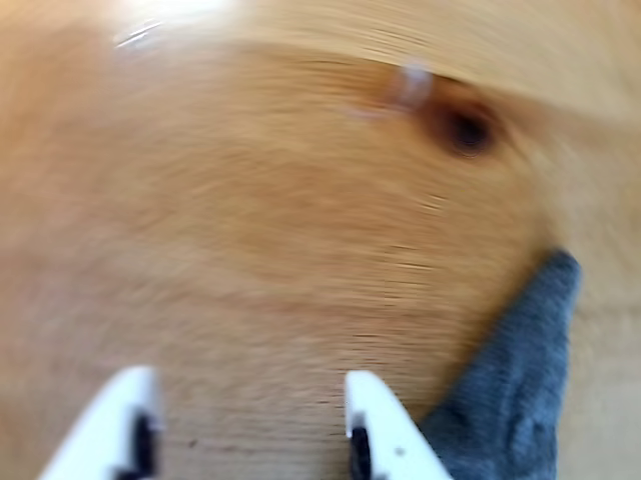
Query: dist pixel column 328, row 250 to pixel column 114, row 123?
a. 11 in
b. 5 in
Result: b.
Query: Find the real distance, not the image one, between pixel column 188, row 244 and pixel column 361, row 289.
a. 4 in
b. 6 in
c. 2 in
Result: a.
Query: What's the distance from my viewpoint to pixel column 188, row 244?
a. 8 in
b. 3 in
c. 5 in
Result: c.
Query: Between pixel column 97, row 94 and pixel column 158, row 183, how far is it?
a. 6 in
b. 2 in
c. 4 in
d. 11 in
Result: b.
